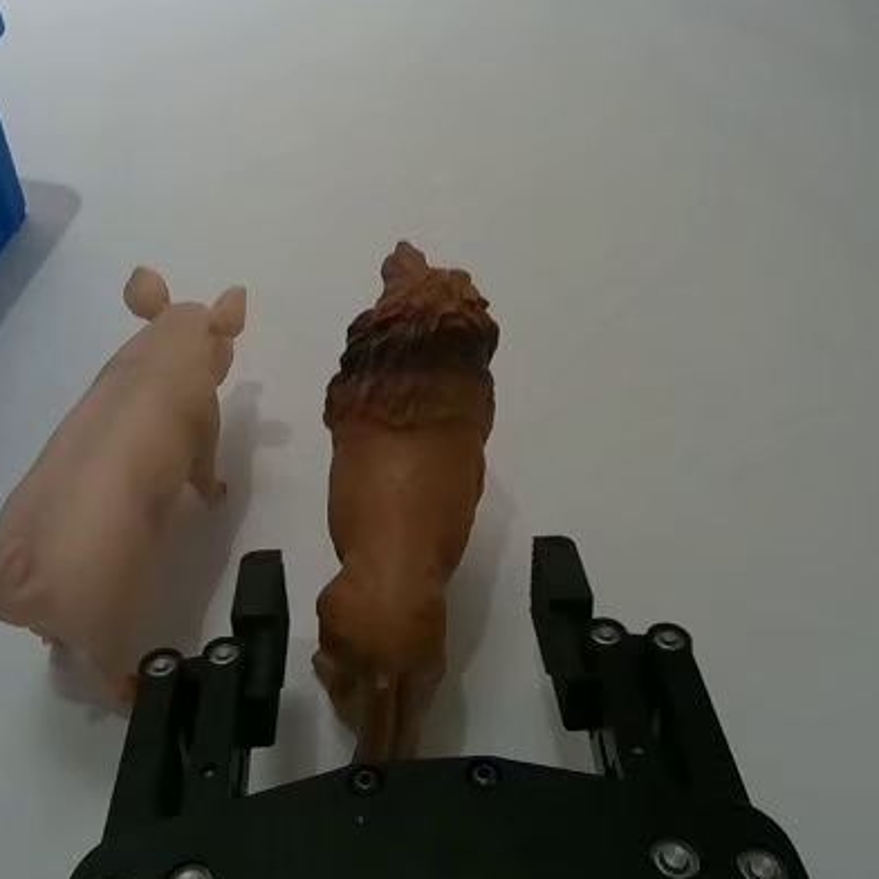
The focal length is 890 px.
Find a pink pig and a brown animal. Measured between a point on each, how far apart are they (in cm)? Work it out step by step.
Pink pig: at (77, 534), depth ≈ 15.6 cm
Brown animal: at (411, 393), depth ≈ 16.5 cm
Offset across the image ≈ 6.4 cm
Depth offset = 16.5 − 15.6 = 0.9 cm
Total distance = √(offset across the image² + depth offset²) = √(6.4² + 0.9²) = 6.5 cm
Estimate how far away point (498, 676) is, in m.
0.19
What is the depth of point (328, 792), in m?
0.11
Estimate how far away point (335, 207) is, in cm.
31.0
